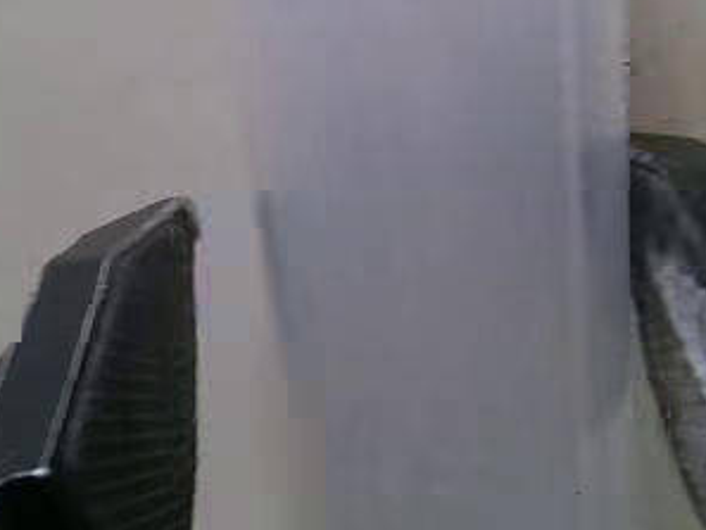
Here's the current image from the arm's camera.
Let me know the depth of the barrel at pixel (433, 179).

8.3cm.

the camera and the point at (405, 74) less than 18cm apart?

Yes.

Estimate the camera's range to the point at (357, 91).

8.2cm.

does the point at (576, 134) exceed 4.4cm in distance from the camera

Yes.

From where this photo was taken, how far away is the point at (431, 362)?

9.0cm.

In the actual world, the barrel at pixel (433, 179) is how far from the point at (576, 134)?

1.3cm.

